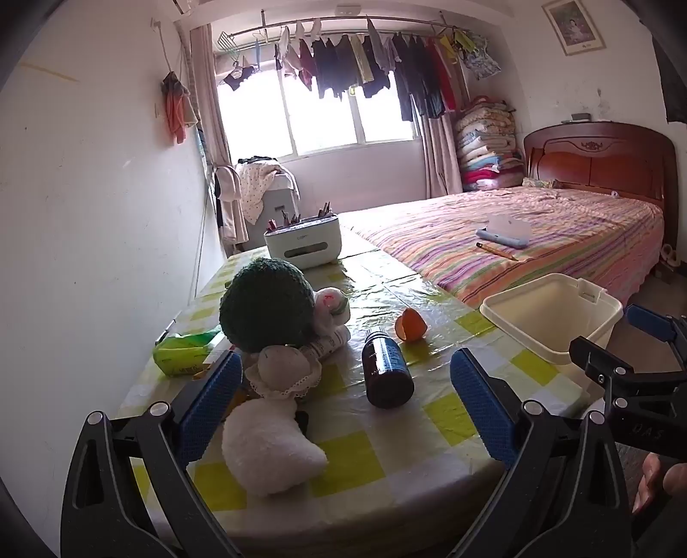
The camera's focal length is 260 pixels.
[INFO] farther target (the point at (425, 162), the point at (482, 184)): The point at (425, 162)
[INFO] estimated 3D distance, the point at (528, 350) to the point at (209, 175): 193 centimetres
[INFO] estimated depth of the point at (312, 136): 261 centimetres
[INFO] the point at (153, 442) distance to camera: 5 centimetres
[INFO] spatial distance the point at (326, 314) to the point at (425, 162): 309 centimetres
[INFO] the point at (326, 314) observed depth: 31 centimetres
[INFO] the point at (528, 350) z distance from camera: 24 centimetres
